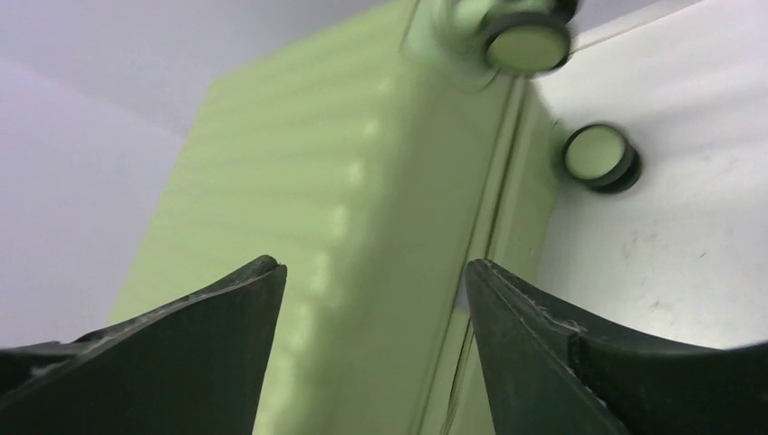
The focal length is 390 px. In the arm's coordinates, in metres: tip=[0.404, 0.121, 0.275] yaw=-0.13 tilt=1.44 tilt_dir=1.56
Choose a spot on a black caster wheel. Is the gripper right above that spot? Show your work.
Black caster wheel: at (600, 158)
Where the gripper would land: (592, 359)
Offset right in the picture ≈ 0.060 m
Offset up in the picture ≈ 0.150 m
Picture right, in the arm's axes = (cos(yaw), sin(yaw)) = (cos(-0.13), sin(-0.13)) = (0.992, -0.130)
Picture up, in the arm's axes = (-sin(yaw), cos(yaw)) = (0.130, 0.992)
Move = offset right · picture right + offset up · picture up = 0.060 · (0.992, -0.130) + 0.150 · (0.130, 0.992) = (0.079, 0.141) m
Goal = tip + move = (0.404, 0.121) + (0.079, 0.141) = (0.483, 0.262) m
Distance to move = √(0.079² + 0.141²) = 0.162 m
Lined up (within 0.02 m)? 0.162 ≥ 0.02, so no
